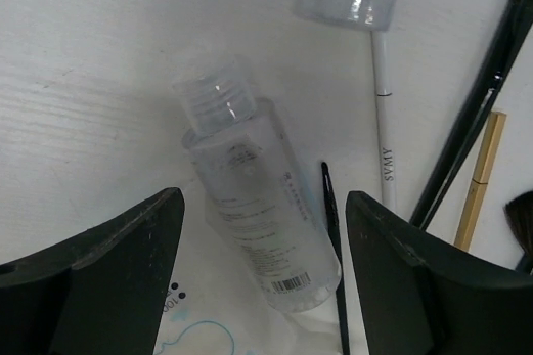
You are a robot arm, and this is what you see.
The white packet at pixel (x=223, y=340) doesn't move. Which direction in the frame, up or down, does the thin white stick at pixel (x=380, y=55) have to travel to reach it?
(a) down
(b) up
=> a
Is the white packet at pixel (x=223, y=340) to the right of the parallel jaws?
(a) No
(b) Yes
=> a
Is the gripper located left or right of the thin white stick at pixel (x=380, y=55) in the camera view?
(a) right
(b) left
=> b
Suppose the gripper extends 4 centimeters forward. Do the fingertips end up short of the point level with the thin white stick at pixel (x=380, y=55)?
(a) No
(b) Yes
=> b
